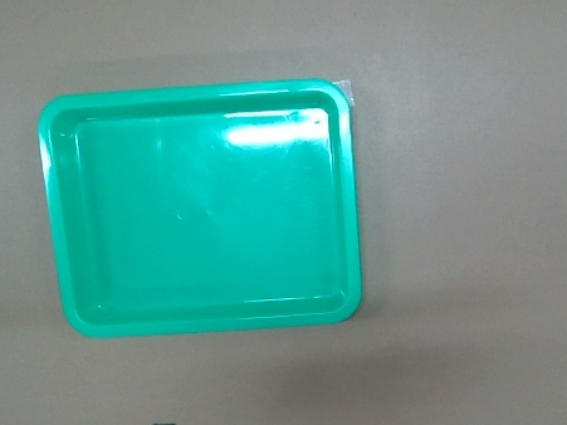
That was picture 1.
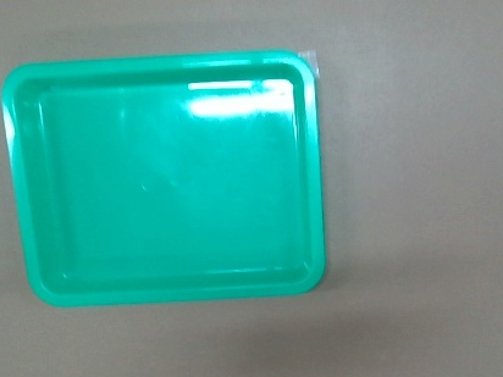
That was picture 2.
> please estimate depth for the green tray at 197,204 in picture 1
54.9 centimeters
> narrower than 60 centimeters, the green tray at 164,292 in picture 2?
yes
